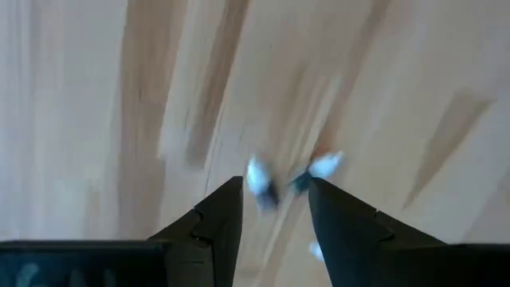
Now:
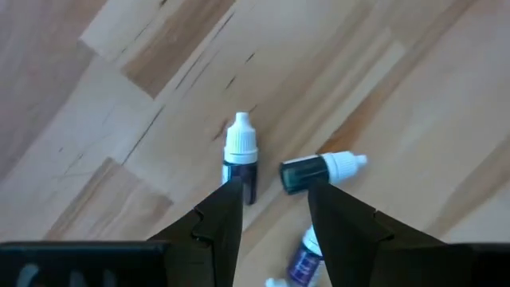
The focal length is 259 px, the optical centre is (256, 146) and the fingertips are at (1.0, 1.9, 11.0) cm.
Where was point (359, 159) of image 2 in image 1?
[339, 154]
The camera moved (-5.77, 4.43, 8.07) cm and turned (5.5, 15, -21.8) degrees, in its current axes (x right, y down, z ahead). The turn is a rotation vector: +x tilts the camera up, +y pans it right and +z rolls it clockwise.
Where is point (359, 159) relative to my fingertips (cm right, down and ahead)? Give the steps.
In image 1: (339, 154)
Lens distortion: small
With the camera's turn undone = (339, 154) rotated by (-5.5, -15, 21.8) degrees = (257, 195)
Parallax in x = 257 - 359 = -102 px
Pixels from centre = 257 - 256 = 1 px
Depth = (focal length × move right - pixels from centre × move ahead) / parallax = (259 × (-5.77) - 1 × 8.07) / (-102) = (-1494.43 - 8.07) / (-102) = -1502.5 / (-102) = 14.7 cm
Right of the camera = (x - centre x) × depth / focal length = (359 - 256) × 14.7 / 259 = 5.8 cm
Down from the camera = (y - centre y) × depth / focal length = (159 - 146) × 14.7 / 259 = 0.7 cm
From the fingertips = (right, down, depth) - fingertips = (5.8, 0.7, 14.7) - (1.0, 1.9, 11.0) = (4.8, -1.2, 3.7) cm
Between the fingers? no
